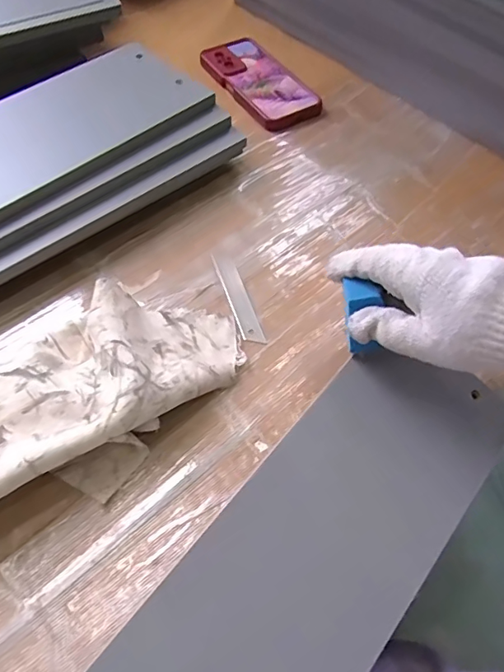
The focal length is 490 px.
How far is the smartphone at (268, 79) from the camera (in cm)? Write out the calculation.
Edge pixels: (218, 46), (302, 121)
Actual span across the view ~ 13.8 cm
Span in pixels = sqrt((302 - 218)**2 + (121 - 46)**2) = 113 px
Depth = focal length * actual span / span in pixels = 490 * 13.8 / 113 = 59.8 cm
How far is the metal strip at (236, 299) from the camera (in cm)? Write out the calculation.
Edge pixels: (221, 256), (256, 343)
Actual span across the view ~ 8.3 cm
Span in pixels = sqrt((256 - 221)**2 + (343 - 256)**2) = 94 px
Depth = focal length * actual span / span in pixels = 490 * 8.3 / 94 = 43.3 cm
